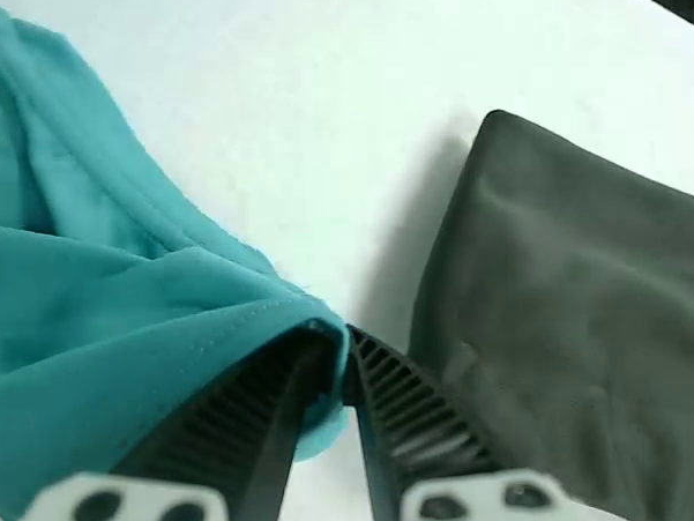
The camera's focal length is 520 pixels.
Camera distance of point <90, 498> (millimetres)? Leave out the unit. 73
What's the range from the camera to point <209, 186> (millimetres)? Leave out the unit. 215
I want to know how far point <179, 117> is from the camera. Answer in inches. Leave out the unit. 8.7
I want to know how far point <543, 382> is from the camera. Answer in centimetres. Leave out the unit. 18.2
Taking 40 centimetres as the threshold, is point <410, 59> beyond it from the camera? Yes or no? No
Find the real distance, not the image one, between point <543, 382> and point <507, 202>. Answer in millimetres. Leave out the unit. 73
